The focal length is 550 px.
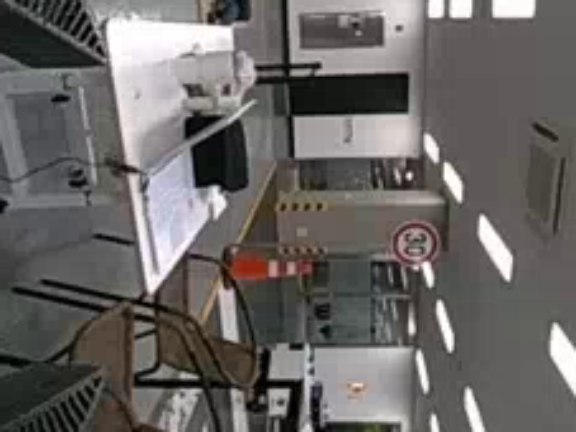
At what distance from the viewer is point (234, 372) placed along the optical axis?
231.9 centimetres

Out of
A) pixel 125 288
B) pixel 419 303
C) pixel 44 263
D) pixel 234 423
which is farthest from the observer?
pixel 419 303

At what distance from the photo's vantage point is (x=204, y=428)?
170.93 inches

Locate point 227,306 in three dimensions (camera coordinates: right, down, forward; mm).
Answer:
(-576, 862, 5274)

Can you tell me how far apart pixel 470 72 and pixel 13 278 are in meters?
6.127

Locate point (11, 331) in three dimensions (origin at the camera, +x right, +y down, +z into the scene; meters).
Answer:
(-0.954, 0.400, 1.919)

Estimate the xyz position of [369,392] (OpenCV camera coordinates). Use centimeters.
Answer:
(147.3, 319.1, 986.3)

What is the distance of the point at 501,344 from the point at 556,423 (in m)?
1.436

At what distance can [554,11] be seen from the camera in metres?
4.076

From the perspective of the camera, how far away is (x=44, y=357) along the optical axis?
210.5 cm

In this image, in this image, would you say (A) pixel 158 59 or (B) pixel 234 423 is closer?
(A) pixel 158 59

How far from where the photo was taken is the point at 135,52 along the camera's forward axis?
1221mm

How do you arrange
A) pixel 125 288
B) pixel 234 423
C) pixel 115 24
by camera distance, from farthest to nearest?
1. pixel 234 423
2. pixel 125 288
3. pixel 115 24

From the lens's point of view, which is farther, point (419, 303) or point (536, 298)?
point (419, 303)

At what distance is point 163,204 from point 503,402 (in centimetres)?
523.3

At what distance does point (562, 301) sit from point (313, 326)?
703.7 centimetres

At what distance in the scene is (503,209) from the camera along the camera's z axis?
5443mm

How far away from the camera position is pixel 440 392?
8.595m

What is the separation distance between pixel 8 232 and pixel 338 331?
9.182 metres

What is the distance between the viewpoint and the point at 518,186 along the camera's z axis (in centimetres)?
496.4

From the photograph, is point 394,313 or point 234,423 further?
point 394,313

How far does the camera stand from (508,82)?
522.2 centimetres

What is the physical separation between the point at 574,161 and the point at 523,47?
150.6cm
